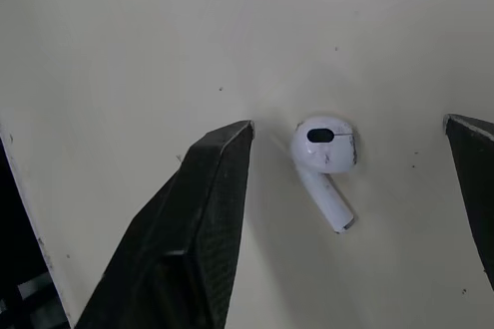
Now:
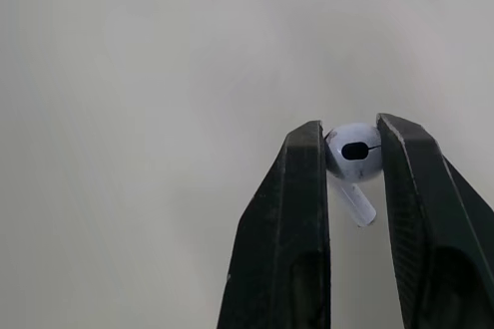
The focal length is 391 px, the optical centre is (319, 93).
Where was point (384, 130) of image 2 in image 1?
on the gripper
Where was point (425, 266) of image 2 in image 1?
on the gripper
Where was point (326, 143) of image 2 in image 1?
on the gripper
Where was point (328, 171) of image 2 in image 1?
on the gripper
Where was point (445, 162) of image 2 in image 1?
on the gripper
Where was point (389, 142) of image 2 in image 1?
on the gripper
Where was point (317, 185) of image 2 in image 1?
on the gripper
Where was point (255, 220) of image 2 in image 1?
on the gripper
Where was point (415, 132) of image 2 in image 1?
on the gripper
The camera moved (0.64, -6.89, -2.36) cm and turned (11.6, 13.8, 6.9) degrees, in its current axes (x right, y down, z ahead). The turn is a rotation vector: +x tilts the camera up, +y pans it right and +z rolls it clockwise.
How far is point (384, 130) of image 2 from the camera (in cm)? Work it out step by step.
In image 1: it moves with the camera, so can't triangulate
Depth by eye ≈ 9.2 cm
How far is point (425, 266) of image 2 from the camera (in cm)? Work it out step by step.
In image 1: it moves with the camera, so can't triangulate
Depth by eye ≈ 6.2 cm
